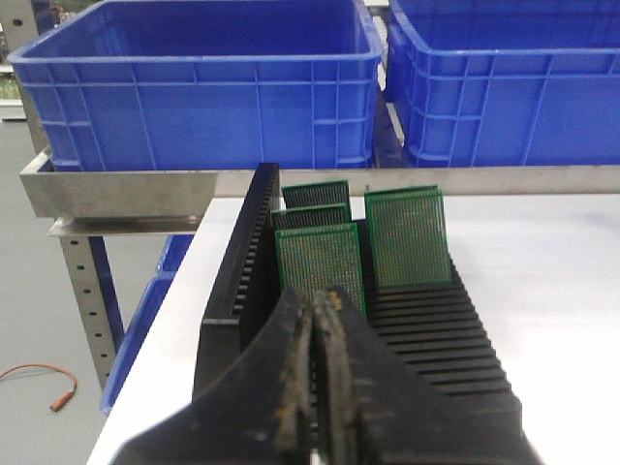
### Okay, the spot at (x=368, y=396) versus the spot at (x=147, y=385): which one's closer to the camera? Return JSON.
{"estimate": "spot at (x=368, y=396)"}

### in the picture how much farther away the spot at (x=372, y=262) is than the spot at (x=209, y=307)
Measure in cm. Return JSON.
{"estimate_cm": 15.3}

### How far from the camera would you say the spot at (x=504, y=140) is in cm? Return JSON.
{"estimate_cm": 59.0}

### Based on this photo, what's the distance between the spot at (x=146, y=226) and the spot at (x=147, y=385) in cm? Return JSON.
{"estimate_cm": 34.5}

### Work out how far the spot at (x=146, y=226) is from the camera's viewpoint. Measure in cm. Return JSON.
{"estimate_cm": 64.9}

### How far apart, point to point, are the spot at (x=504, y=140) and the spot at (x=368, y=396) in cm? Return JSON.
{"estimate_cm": 58.1}

